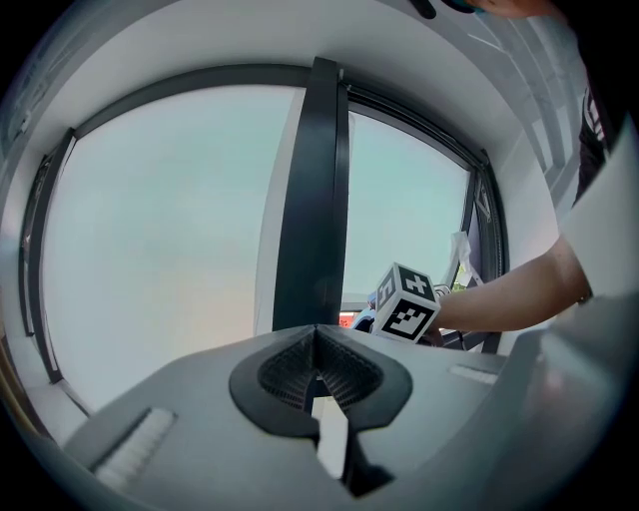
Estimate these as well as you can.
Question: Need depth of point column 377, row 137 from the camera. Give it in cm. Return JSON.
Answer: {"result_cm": 47.0}

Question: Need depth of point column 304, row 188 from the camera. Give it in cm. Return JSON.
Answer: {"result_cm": 22.5}

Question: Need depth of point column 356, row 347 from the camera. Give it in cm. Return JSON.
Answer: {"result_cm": 7.4}

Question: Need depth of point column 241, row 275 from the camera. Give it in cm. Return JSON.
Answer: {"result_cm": 41.6}

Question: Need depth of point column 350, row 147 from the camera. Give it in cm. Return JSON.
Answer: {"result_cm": 46.1}

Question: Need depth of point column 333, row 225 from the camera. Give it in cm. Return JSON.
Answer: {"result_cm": 25.7}

